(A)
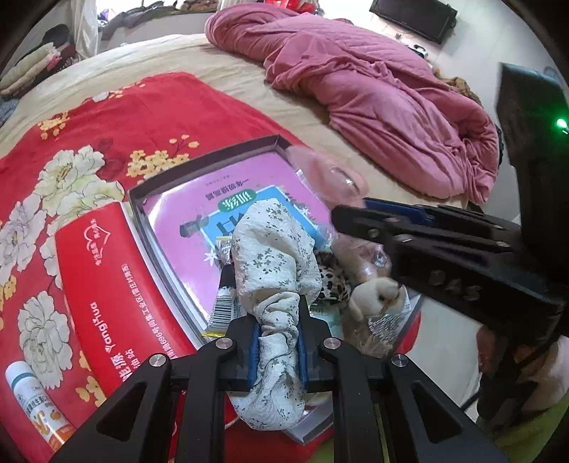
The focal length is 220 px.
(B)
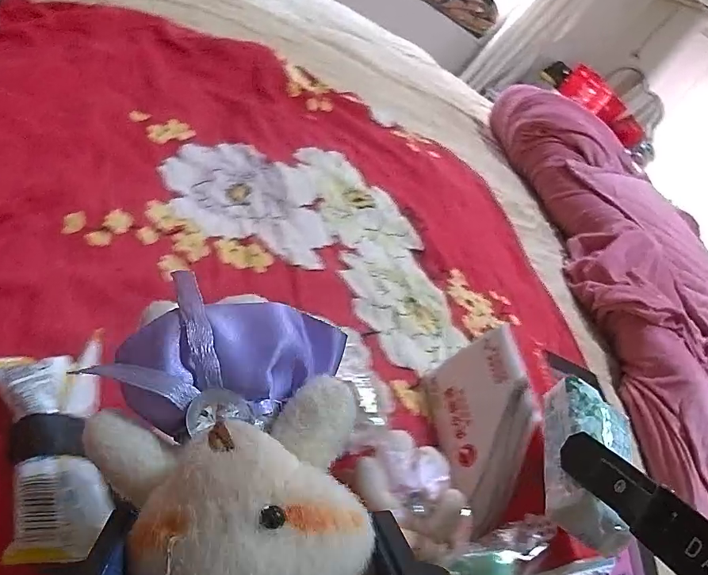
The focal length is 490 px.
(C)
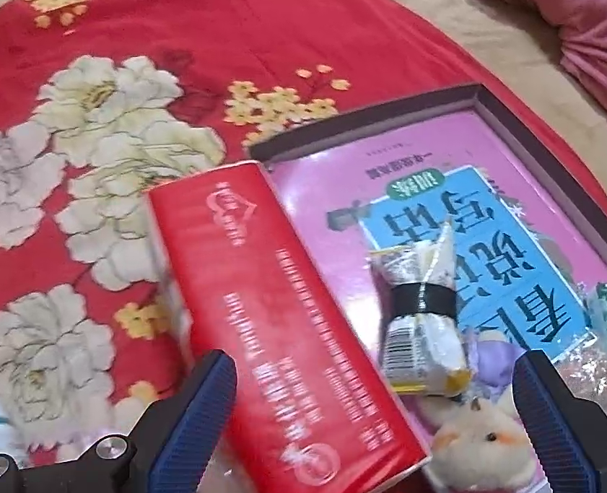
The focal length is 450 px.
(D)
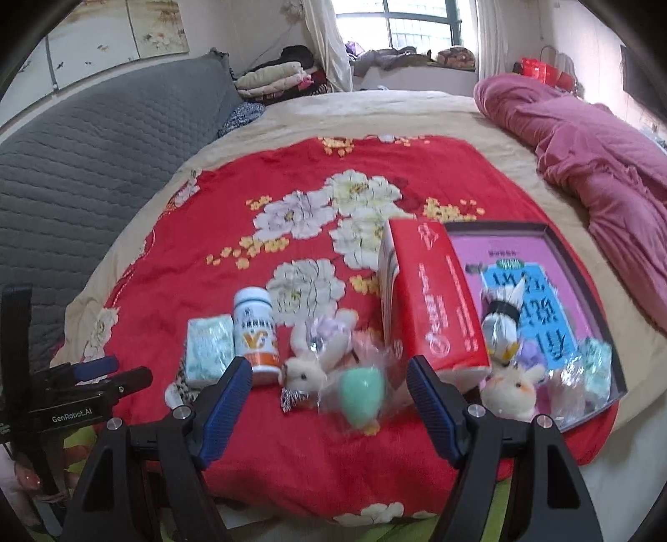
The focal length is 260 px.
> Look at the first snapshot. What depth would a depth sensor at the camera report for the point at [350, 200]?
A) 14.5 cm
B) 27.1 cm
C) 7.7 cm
A
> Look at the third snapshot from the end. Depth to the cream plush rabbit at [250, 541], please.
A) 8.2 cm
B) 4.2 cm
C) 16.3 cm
A
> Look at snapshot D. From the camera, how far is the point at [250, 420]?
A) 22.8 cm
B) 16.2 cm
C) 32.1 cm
A
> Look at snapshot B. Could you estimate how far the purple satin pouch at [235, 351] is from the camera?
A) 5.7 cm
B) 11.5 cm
B
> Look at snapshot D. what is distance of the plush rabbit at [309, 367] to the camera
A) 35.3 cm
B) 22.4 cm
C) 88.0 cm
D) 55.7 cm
B
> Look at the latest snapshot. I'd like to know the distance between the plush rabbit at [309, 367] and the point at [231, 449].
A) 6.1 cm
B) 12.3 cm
B
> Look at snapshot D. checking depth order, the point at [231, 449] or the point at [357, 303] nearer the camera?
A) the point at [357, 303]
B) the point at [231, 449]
B
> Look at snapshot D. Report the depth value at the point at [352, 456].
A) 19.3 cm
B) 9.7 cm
A
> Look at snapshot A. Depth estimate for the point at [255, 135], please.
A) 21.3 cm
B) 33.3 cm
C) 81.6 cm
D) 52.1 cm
B
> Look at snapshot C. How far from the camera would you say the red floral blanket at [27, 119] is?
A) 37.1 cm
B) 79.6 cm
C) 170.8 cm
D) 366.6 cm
A
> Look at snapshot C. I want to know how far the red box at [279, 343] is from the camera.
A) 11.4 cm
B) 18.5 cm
B
